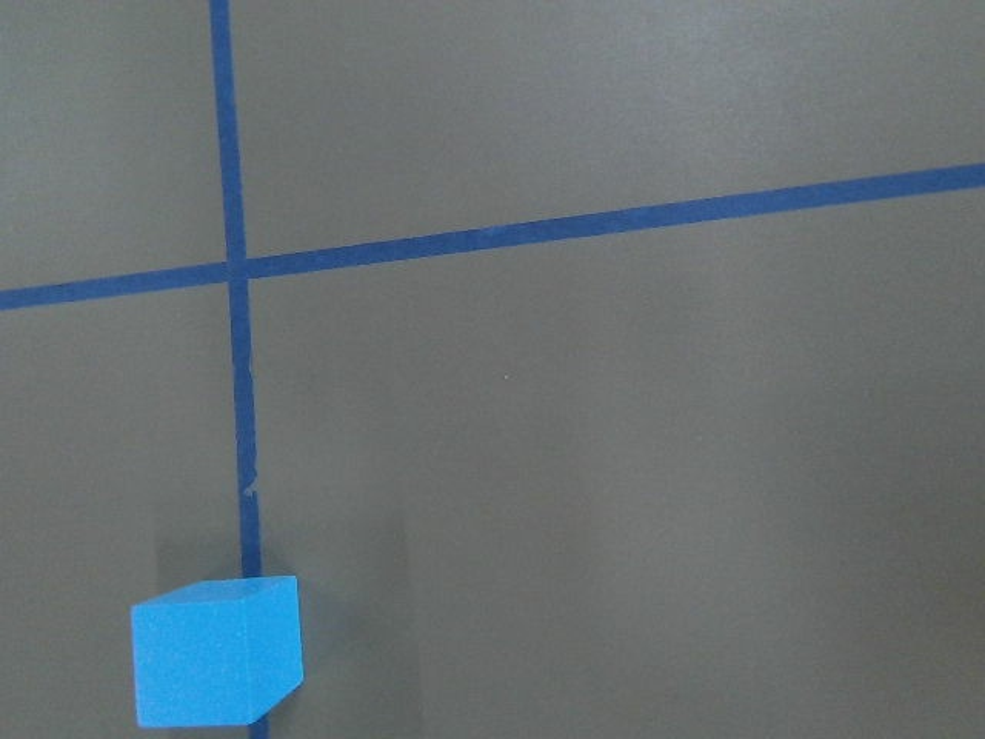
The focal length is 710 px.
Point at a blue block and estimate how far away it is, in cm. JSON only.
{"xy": [217, 642], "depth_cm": 28.7}
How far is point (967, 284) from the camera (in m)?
0.307
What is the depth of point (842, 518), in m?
0.306
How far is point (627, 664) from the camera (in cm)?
31.4
